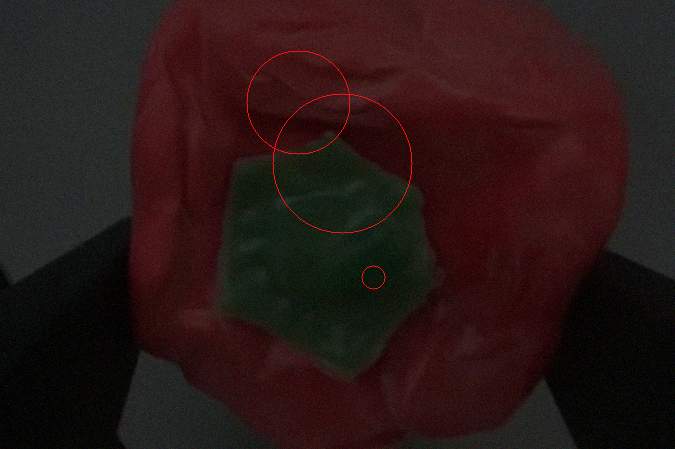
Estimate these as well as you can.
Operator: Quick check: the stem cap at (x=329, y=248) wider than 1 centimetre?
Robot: yes
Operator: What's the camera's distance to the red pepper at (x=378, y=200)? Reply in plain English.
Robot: The depth is 7.8 centimetres.
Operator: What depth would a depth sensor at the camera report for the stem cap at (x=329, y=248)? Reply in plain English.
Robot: Looks like 7.8 centimetres.
